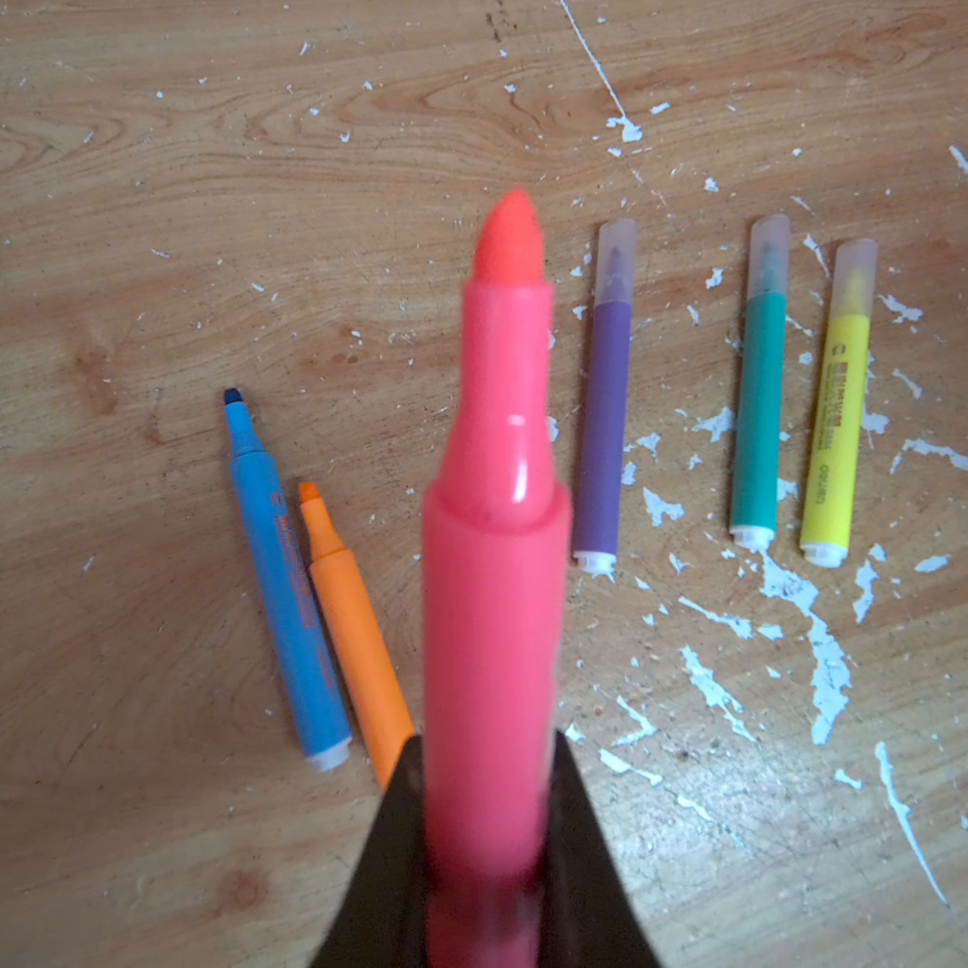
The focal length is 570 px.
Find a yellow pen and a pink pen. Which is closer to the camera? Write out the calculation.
Yellow pen: at (841, 391), depth ≈ 22.9 cm
Pink pen: at (495, 502), depth ≈ 5.5 cm
Depths: 5.5 < 22.9
Answer: pink pen
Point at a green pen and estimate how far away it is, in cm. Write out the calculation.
Location: (767, 250)
Edge pixels: (751, 547), (767, 216)
Size in pixels = √((767 - 751)² + (547 - 216)²) = 331 px
Physical size ≈ 13.4 cm
Distance from the camera = focal length × physical size / size in pixels = 570 × 13.4 / 331 = 23.1 cm
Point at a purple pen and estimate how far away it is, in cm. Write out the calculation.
Location: (614, 257)
Edge pixels: (592, 574), (616, 220)
Size in pixels = √((616 - 592)² + (574 - 220)²) = 355 px
Physical size ≈ 13.4 cm
Distance from the camera = focal length × physical size / size in pixels = 570 × 13.4 / 355 = 21.5 cm
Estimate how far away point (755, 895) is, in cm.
19.2
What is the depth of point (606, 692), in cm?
20.3
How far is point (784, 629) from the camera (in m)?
0.216
